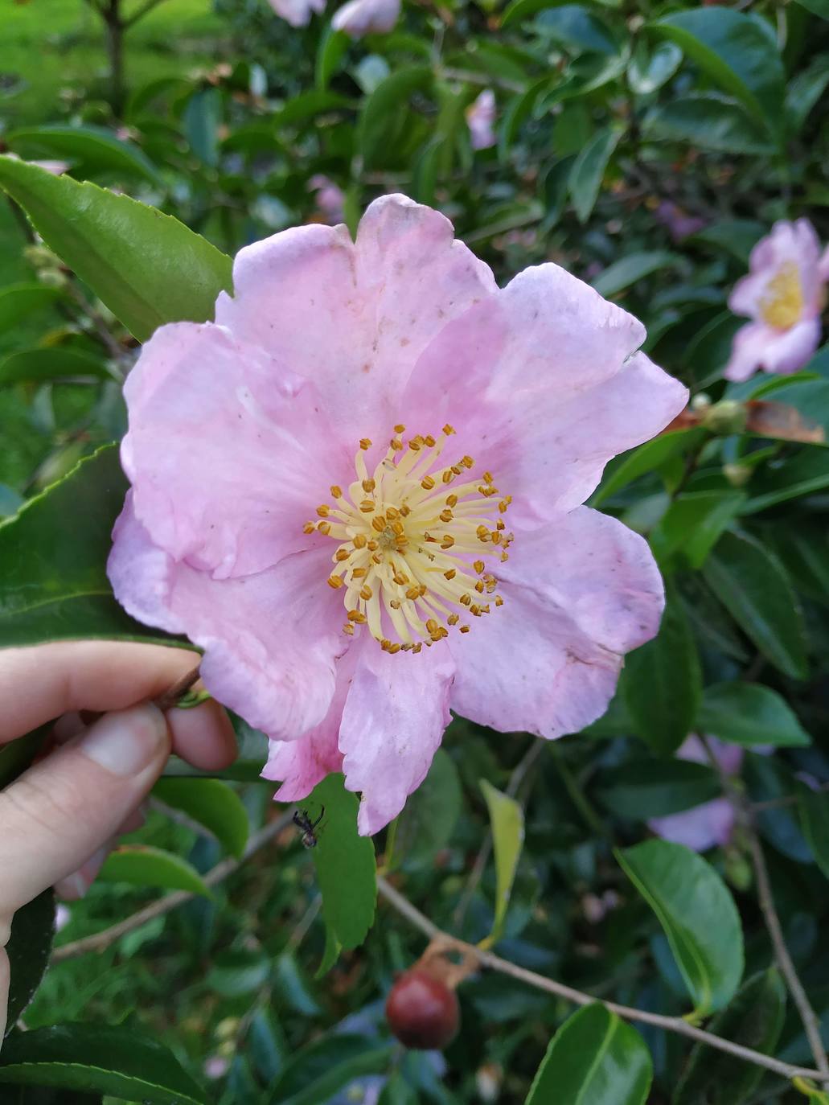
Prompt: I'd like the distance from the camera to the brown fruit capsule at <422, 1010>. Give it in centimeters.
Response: About 24.7 cm.

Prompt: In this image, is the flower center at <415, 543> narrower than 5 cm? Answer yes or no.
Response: Yes.

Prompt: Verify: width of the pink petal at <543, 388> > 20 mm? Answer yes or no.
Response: Yes.

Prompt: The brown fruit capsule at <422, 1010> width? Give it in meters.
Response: About 0.015 m.

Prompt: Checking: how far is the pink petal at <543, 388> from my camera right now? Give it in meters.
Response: About 0.180 m.

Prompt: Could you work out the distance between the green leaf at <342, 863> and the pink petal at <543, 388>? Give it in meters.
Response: About 0.077 m.

